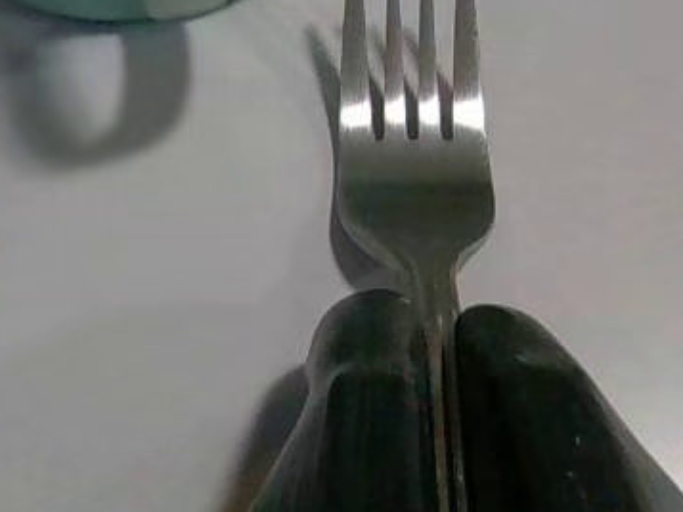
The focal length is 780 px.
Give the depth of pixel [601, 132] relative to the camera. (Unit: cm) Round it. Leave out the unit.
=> 13
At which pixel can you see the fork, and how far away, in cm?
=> [425, 113], 13 centimetres
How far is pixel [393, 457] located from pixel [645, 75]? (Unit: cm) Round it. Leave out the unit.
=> 11
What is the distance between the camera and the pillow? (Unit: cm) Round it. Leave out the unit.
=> not in view
